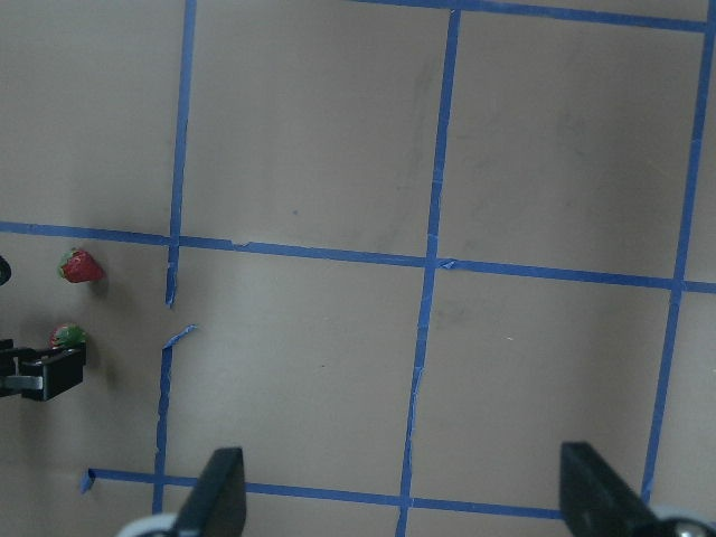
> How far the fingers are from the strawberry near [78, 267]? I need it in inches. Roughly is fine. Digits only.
16
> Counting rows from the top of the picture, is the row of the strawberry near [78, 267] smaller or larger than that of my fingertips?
smaller
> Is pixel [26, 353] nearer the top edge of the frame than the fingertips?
yes
